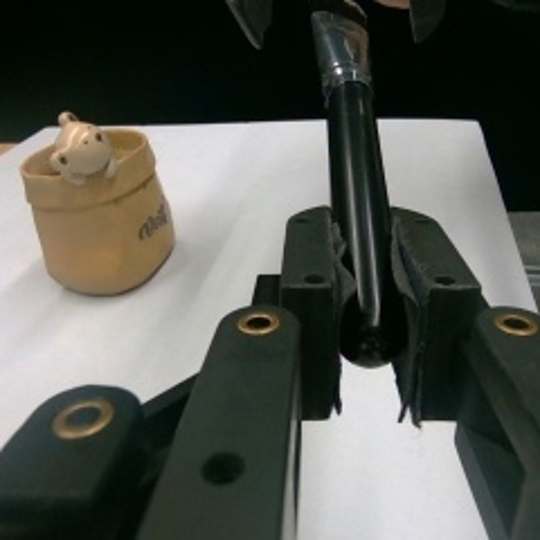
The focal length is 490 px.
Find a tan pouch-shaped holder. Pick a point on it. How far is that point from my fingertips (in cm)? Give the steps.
Where the fingertips would meet: pixel (367, 278), depth ≈ 11.2 cm
Tan pouch-shaped holder: pixel (97, 212), depth ≈ 27.3 cm
Forward = object depth - fingertip depth = 27.3 - 11.2 = 16.1 cm
Right of the fingertips ≈ -13.7 cm
Down from the fingertips ≈ -3.4 cm
Distance = sqrt(forward^2 + right^2 + down^2) = sqrt(16.1^2 + (-13.7)^2 + (-3.4)^2) = 21.4 cm
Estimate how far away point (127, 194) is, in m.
0.280
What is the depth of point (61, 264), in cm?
28.9
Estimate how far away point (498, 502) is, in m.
0.068
